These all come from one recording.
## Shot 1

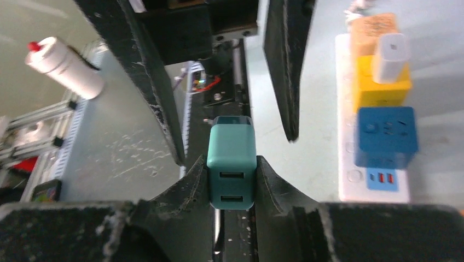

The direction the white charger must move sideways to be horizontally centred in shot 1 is left.
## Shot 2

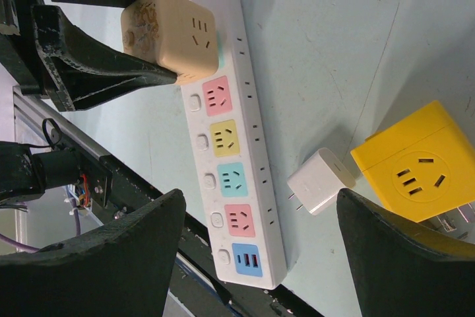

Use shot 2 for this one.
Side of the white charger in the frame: right.
